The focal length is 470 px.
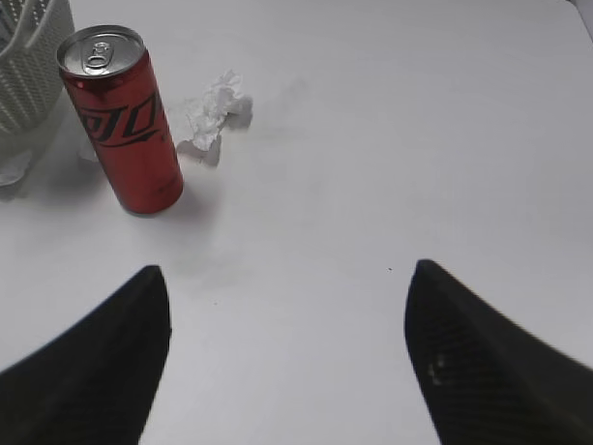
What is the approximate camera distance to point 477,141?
1.444ft

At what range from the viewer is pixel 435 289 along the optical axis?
0.10 meters

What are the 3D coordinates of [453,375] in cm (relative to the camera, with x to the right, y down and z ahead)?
(3.1, 3.0, 9.6)

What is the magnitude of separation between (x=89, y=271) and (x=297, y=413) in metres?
0.18

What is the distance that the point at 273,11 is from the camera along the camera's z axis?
0.57 meters

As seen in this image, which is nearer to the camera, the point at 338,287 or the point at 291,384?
the point at 291,384

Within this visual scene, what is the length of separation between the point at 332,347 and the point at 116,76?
219 mm

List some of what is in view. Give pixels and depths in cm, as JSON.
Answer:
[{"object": "can", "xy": [131, 126], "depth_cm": 30.9}, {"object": "basket", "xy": [17, 56], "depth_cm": 34.4}]

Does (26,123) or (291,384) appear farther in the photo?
(26,123)

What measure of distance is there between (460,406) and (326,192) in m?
0.32

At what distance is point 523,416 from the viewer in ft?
0.23

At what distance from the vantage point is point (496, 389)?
7.7 centimetres

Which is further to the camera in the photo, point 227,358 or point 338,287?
point 338,287

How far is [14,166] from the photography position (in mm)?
393

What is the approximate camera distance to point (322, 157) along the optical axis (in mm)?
426

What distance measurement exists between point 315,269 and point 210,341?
91mm

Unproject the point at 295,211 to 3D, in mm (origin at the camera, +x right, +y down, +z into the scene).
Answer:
(-1, -9, 390)

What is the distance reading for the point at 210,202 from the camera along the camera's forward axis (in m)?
0.39
